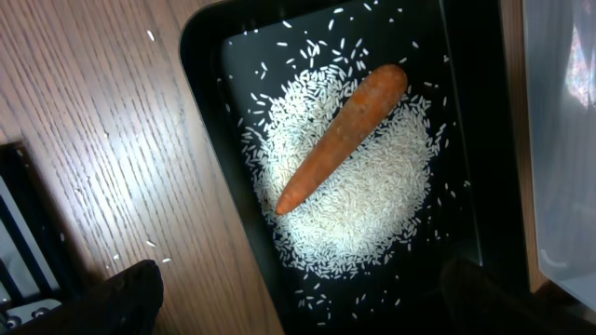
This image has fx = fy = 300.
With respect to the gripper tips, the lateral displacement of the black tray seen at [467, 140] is 0.13 meters right.
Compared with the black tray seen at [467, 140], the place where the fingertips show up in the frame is lower.
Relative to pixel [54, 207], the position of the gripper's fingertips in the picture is lower.
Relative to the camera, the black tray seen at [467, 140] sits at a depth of 0.23 meters.
